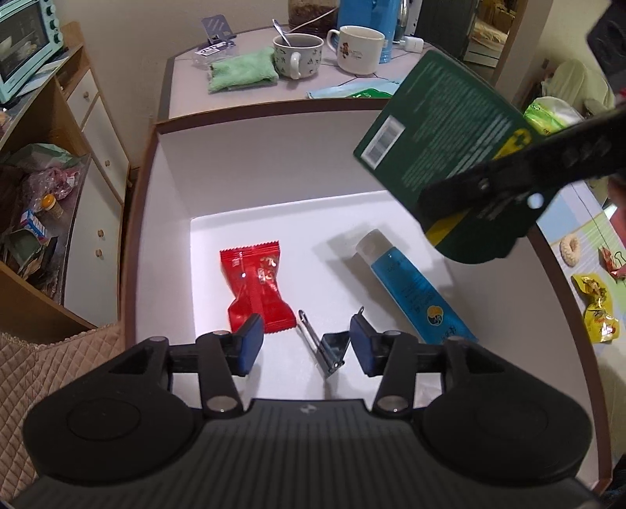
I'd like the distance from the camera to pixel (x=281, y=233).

272 mm

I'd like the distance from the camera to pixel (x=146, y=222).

153 mm

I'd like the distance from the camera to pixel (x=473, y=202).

130 mm

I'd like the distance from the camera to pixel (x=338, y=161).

256 mm

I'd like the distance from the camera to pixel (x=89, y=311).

637 mm

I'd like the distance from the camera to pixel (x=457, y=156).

137 mm

